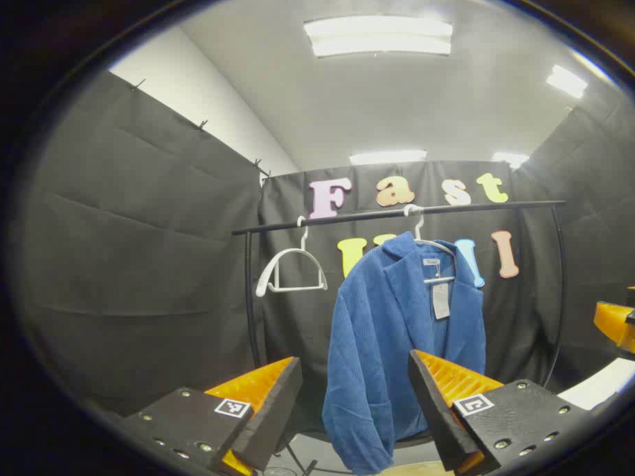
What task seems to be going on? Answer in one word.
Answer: Hanging
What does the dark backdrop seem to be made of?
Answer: It seems to be made of black fabric.
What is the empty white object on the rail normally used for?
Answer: It is normally used for hanging up clothes.
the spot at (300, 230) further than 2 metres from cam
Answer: no
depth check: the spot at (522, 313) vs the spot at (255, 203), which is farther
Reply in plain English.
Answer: The farther one is the spot at (255, 203).
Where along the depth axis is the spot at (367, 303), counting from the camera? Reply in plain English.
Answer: Roughly 0.37 metres from the viewpoint.
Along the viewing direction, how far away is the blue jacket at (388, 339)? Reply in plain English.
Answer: I'd estimate 0.36 metres.
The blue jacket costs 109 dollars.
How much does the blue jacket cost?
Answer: 109 dollars
